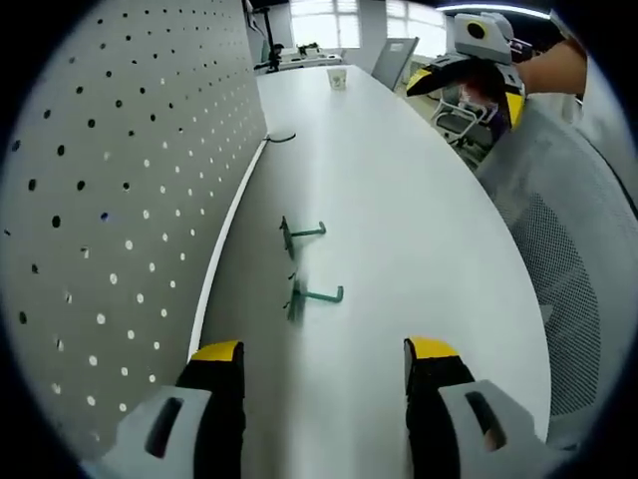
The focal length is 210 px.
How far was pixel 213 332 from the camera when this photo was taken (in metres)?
0.158

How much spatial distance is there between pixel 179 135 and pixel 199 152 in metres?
0.034

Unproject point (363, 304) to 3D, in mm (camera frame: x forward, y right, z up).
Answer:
(166, 34, -50)

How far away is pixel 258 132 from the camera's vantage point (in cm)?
32.5

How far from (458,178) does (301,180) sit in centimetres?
23.3

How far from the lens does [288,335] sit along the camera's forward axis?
0.510 ft

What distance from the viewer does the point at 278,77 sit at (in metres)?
1.025

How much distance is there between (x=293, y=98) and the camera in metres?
0.569

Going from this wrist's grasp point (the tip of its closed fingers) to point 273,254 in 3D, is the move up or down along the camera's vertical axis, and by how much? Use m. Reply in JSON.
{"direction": "up", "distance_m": 0.040}

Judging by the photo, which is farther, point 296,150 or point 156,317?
point 296,150

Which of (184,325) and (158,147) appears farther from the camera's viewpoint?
(184,325)

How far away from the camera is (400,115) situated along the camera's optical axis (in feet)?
1.373

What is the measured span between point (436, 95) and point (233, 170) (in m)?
4.510

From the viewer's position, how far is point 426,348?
8.5 centimetres

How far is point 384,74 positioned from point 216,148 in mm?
919

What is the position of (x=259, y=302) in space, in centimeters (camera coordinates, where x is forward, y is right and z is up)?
(17.4, -5.5, -5.1)

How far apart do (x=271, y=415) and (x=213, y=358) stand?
3.32 inches

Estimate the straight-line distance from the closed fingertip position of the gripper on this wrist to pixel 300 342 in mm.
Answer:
41

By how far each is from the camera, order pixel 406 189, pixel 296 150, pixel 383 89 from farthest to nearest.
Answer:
pixel 383 89 > pixel 296 150 > pixel 406 189

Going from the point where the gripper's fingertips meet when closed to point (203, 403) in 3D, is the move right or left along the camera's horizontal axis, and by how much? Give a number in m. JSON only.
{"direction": "left", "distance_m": 0.037}

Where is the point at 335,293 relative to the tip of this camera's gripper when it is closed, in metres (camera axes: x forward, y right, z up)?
(0.051, 0.013, 0.008)

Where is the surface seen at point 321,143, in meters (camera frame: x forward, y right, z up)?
(0.335, -0.002, 0.174)

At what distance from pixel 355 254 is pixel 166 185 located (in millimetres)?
176

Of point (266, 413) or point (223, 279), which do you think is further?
point (223, 279)

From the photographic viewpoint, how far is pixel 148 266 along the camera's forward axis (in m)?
0.107

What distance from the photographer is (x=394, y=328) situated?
15.1cm

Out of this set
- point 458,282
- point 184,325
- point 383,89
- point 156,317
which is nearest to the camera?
point 156,317
